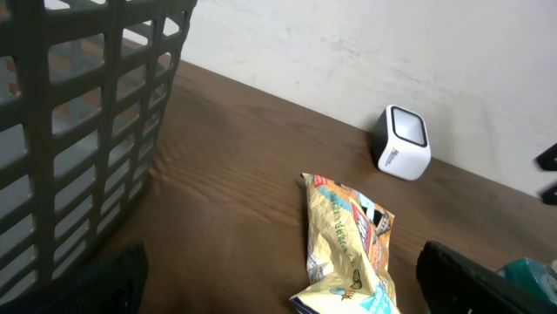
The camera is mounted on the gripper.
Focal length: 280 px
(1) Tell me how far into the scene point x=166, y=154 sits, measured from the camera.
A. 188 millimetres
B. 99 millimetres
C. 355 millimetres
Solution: C
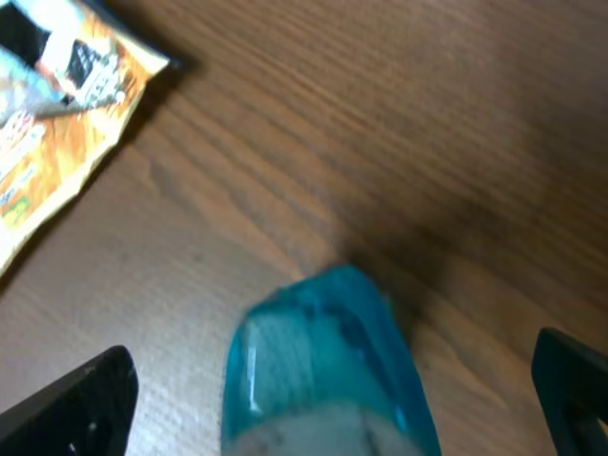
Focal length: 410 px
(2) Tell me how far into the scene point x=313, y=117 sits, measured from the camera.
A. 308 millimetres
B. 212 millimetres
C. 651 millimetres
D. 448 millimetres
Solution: B
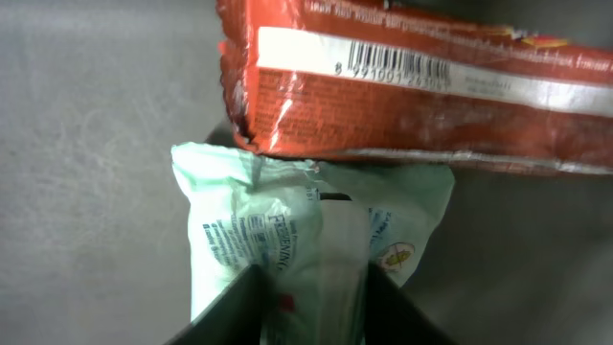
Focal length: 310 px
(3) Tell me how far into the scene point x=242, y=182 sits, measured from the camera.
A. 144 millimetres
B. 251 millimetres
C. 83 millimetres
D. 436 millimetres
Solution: C
